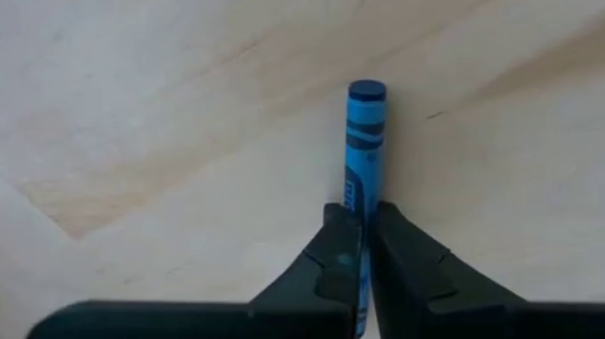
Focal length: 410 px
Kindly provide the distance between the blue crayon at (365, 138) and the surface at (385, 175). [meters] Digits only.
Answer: 0.015
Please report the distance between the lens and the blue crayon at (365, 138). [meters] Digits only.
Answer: 0.084
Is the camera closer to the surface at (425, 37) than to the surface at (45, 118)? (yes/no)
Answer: Yes
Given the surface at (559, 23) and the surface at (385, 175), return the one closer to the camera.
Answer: surface at (559, 23)
